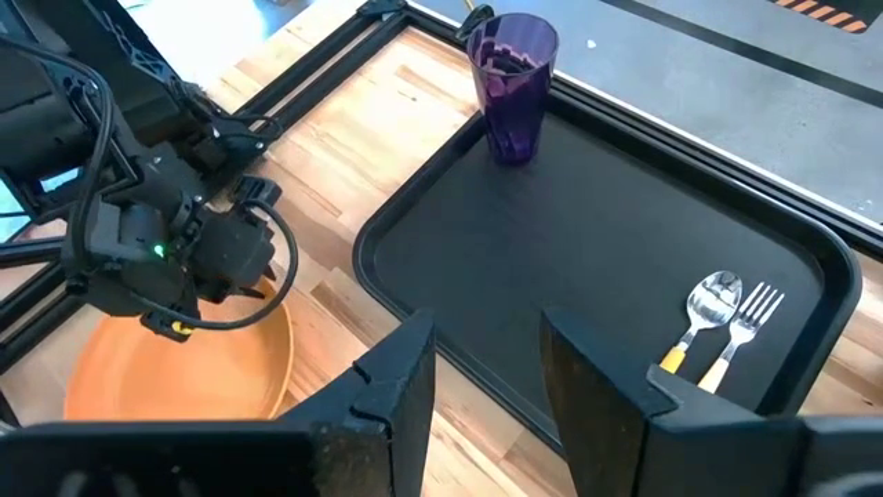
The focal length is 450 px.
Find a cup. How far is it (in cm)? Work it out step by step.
Pixel: (513, 84)
Opposite edges: (476, 89), (549, 89)
Size in the image = 549 - 476 = 73 px
Physical size ≈ 7.6 cm
Distance = focal length * physical size / size in the image = 450 * 7.6 / 73 = 46.8 cm
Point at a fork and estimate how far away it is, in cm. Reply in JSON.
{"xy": [740, 332], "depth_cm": 44.2}
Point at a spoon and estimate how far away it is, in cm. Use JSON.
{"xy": [702, 316], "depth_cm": 45.3}
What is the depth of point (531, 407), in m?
0.440
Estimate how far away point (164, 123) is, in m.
0.498
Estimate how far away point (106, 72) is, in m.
0.447
